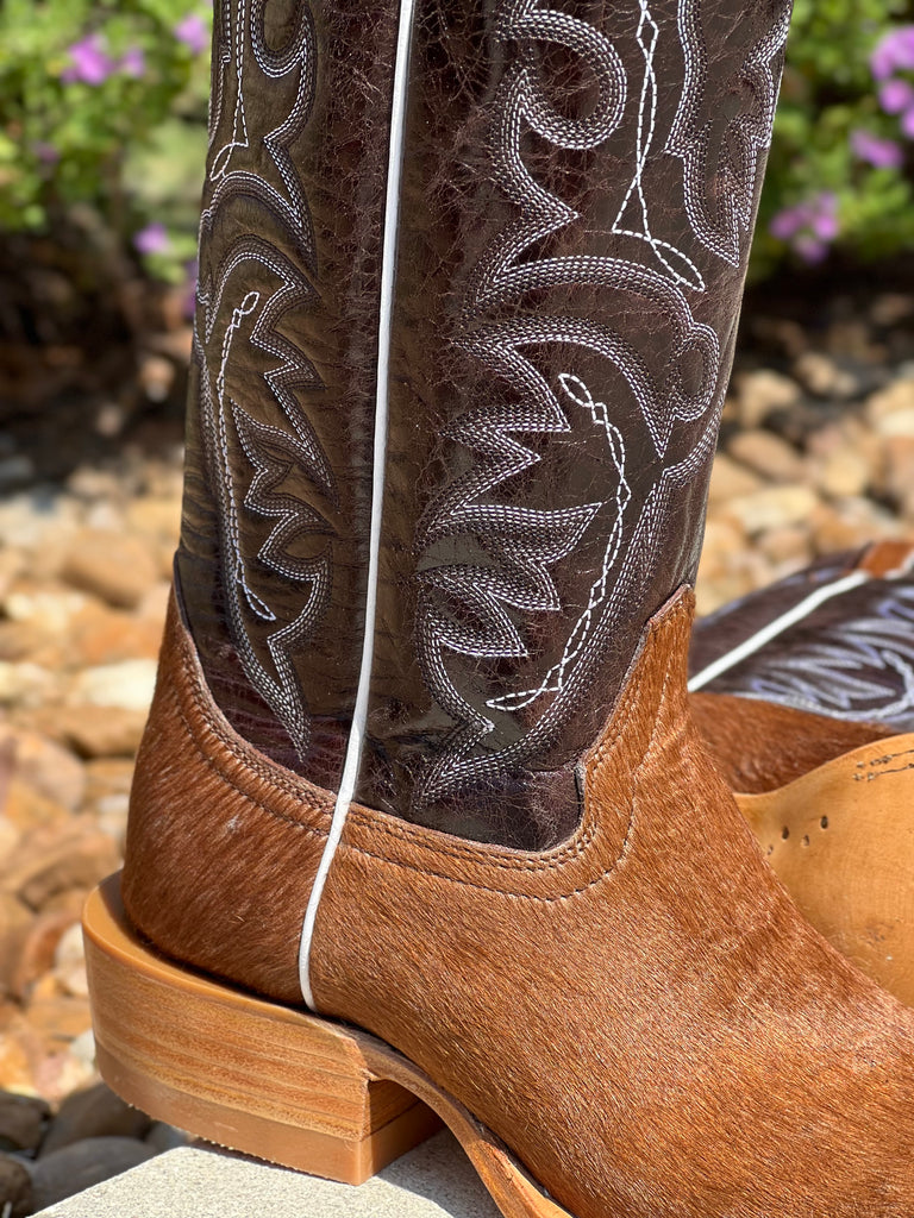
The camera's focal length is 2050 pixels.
nearer to lens (the wooden heel block at 239,1061 / the surface at 517,104):
the surface at 517,104
estimated depth of the surface at 740,985:
47.7 cm
the rock at 85,1167 camera distance:
58.7 cm
the heel counter at 218,835 depth estimate:
50.6 cm
the surface at 612,922 range from camera:
47.6 cm
depth at the surface at 556,893:
47.8 cm
